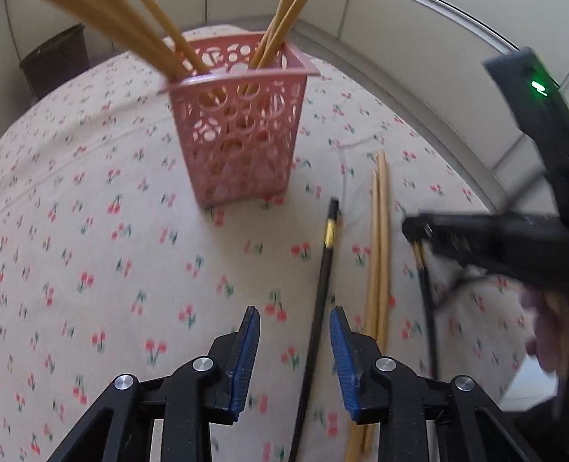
What distance separates the spot at pixel (371,154) from the camera, in cm? Return JSON.
=> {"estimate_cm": 23.4}
At what distance from the camera does the spot at pixel (275,168) appear, in cm? Return JSON.
=> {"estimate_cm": 17.4}
What's the range from the camera to the spot at pixel (393,139), in cm? Return JSON.
=> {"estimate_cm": 25.2}
Is the spot at pixel (201,348) farther from the camera than the spot at pixel (403,258), or is it the other way around? Return JSON.
=> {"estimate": "spot at pixel (403,258)"}
Could you work out the distance between the spot at pixel (403,258) and the spot at pixel (393,139), in cm? Return JSON.
=> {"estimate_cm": 13.9}
checking depth order, the spot at pixel (111,356) or the spot at pixel (430,387) nearer the camera? Return JSON.
=> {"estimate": "spot at pixel (430,387)"}
how far is the spot at pixel (201,348) from the spot at pixel (371,154) in real life
Answer in cm. Return JSON.
=> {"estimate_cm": 21.4}
